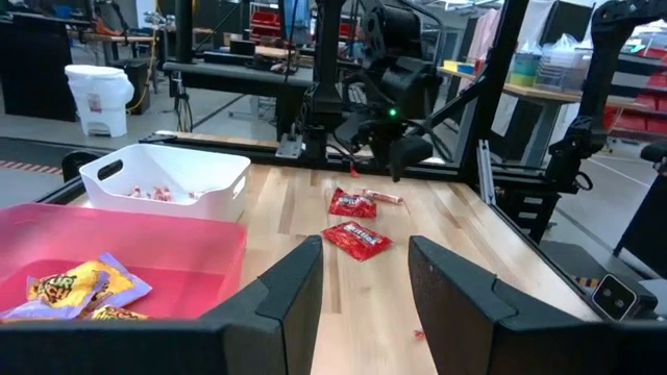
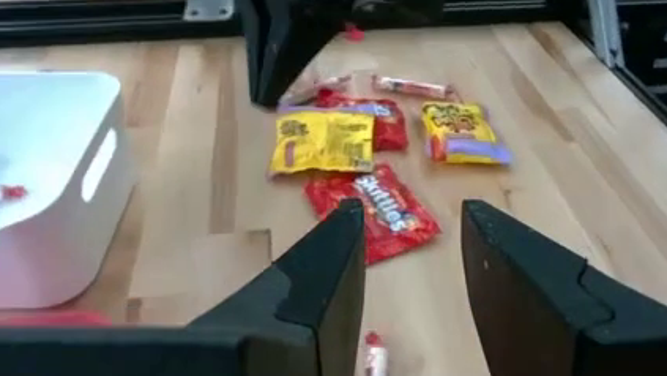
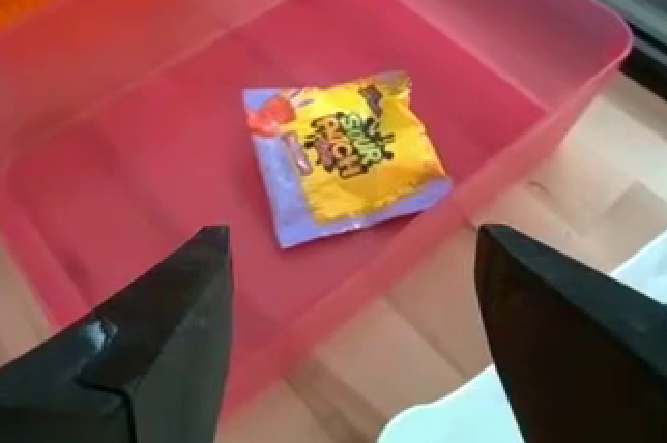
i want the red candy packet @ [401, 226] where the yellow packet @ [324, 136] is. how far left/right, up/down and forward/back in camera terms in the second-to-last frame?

Left 5.9 cm, up 6.2 cm, forward 6.1 cm.

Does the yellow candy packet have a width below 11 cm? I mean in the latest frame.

Yes.

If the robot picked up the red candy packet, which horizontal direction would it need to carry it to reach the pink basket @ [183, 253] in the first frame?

Left.

